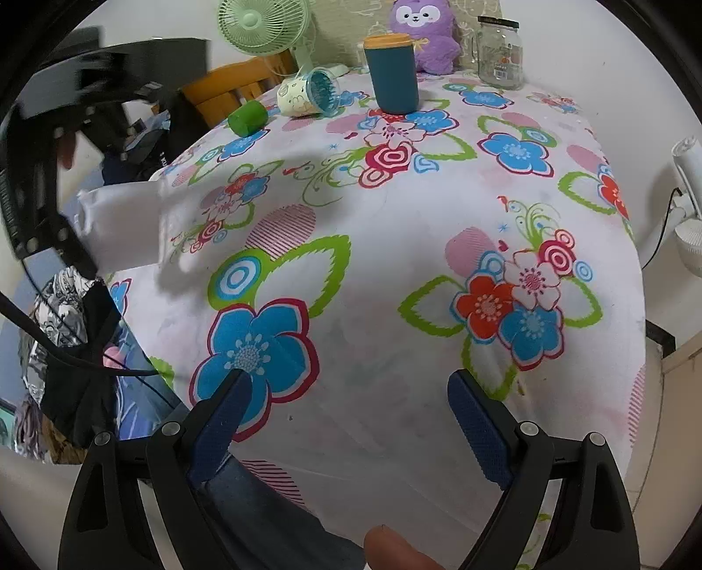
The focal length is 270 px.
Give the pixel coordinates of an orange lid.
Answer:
[388, 41]

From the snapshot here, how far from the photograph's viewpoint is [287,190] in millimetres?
231

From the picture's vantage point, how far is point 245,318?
167 millimetres

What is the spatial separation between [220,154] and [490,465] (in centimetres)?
46.4

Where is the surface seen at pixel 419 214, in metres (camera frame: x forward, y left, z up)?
(0.178, -0.049, 0.059)

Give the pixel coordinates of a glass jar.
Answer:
[500, 52]

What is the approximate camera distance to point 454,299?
14.1 centimetres

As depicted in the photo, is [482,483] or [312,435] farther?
[312,435]

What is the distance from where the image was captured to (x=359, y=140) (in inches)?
9.98

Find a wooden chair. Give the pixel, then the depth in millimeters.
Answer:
(237, 86), 644 millimeters

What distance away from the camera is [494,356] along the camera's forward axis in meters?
0.12

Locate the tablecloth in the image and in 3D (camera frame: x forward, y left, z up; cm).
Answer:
(395, 285), at (15.4, -2.6, 0.8)

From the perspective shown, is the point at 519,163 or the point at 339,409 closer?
the point at 339,409

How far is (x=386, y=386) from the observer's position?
12.6 cm

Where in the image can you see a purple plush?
[423,32]

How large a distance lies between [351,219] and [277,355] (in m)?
0.11

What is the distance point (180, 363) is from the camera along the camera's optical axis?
0.528 feet

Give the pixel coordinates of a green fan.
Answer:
(263, 26)

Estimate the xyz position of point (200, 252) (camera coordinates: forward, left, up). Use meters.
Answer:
(0.217, 0.135, 0.043)

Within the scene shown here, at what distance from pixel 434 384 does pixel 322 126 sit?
327mm

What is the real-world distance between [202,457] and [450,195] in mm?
211

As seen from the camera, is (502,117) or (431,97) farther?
(431,97)

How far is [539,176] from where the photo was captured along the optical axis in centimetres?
17.6
